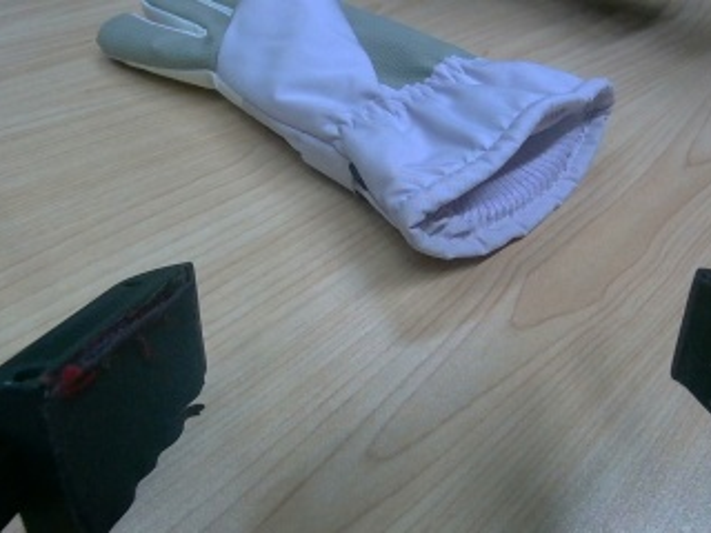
Tell me if the grey-and-lavender glove @ (401, 101) is nearer to the camera than 37 cm. Yep
Can you tell if point (614, 309) is closer to the camera than point (298, 29)? Yep
